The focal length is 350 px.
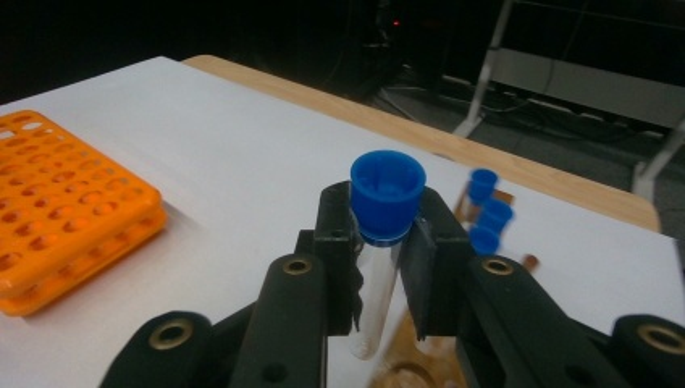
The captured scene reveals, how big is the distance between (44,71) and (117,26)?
0.844 feet

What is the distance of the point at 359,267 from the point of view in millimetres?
92

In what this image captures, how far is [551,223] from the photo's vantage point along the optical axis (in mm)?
360

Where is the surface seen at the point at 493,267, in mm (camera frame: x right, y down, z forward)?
(31, 15, 72)

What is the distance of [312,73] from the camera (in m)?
1.67

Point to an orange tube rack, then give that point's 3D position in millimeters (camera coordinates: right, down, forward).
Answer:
(57, 206), at (-228, 10, 279)

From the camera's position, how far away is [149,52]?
1.21m

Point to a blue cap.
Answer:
(386, 194)

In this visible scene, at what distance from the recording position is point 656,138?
174.3cm

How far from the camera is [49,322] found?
0.26 meters

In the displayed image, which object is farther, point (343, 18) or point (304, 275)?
point (343, 18)

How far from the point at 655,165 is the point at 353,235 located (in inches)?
71.35

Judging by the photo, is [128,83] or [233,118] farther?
[128,83]

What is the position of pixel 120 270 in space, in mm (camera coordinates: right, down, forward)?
(-186, 65, 292)

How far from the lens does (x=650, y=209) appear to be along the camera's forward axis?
1.365 ft

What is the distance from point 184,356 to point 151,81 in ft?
2.07

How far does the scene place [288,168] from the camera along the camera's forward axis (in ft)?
1.35

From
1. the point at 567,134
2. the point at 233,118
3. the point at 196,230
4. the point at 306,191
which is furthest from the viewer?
the point at 567,134

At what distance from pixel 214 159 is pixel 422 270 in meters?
0.38
